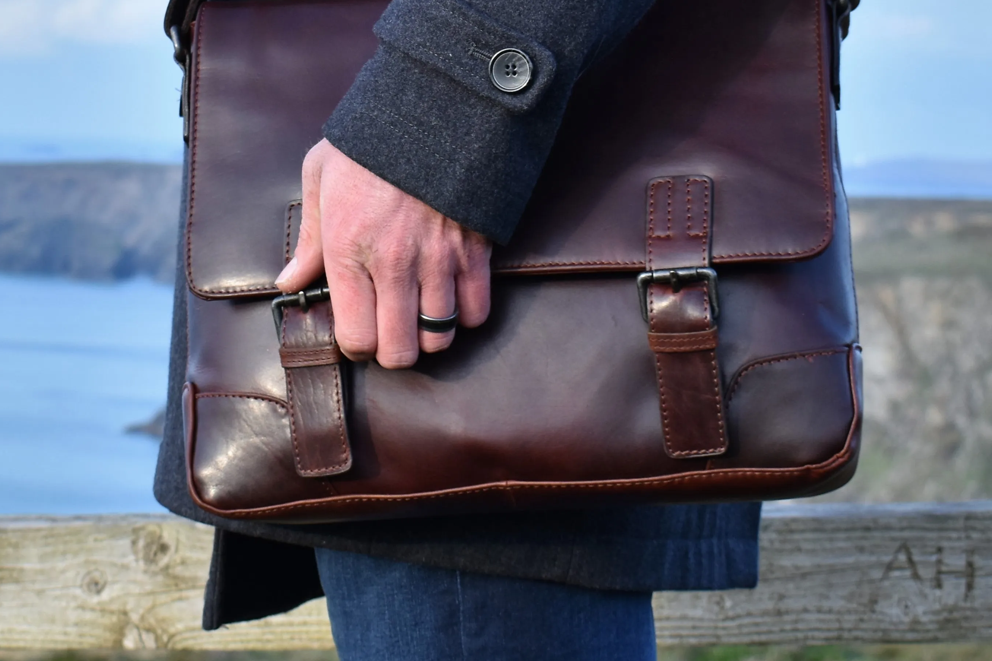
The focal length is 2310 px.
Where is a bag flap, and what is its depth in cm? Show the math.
Position in the image: (601, 156)
Edge pixels: (190, 145), (830, 113)
Span in pixels = sqrt((830 - 190)^2 + (145 - 113)^2) = 641 px
True span ≈ 37.4 cm
Distance from the camera = focal length * true span / span in pixels = 2310 * 37.4 / 641 = 134.8 cm
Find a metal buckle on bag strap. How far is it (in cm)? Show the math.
Position in the image: (677, 287)
Edge pixels: (636, 285), (717, 289)
Span in pixels = sqrt((717 - 636)^2 + (289 - 285)^2) = 81 px
True span ≈ 4.5 cm
Distance from the camera = focal length * true span / span in pixels = 2310 * 4.5 / 81 = 128.3 cm
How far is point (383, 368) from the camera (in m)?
1.308
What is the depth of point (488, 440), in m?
1.288
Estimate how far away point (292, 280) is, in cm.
130.6
